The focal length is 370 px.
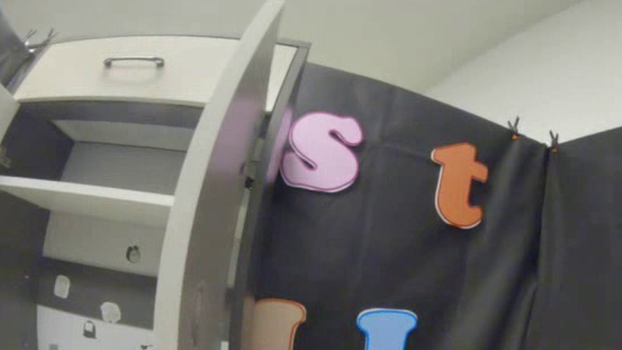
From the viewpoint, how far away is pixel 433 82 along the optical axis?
2239mm

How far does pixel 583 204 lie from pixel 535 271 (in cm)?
27.2

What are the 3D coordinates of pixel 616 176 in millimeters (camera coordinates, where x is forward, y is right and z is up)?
(725, 803, 53)

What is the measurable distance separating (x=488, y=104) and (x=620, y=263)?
1.19 metres

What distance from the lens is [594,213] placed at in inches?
29.57

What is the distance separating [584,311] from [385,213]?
594 millimetres

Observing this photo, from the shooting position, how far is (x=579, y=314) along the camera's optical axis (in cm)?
64.9

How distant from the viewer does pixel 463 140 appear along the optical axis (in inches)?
39.32

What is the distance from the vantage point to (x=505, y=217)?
0.92m

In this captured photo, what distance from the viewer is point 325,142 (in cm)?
91.0

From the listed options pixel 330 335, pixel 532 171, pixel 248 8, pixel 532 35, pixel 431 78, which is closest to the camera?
pixel 330 335

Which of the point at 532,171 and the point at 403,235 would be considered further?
the point at 532,171

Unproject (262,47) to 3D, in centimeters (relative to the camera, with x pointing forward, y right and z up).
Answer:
(29.5, -4.8, 12.5)

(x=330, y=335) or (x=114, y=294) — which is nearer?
(x=114, y=294)

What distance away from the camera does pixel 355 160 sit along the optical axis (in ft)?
2.97

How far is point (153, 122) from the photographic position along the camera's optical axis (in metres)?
0.58

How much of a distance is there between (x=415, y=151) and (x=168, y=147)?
2.034 feet

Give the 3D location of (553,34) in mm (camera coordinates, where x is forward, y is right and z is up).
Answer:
(1338, 1038, 856)

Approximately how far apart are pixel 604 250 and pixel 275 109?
84.7 centimetres

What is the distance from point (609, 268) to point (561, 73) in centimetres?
98.7

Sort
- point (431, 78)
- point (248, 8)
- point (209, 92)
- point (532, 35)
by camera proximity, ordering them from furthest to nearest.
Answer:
1. point (431, 78)
2. point (248, 8)
3. point (532, 35)
4. point (209, 92)

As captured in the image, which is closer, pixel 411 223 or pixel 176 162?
pixel 176 162

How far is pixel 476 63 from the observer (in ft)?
6.25
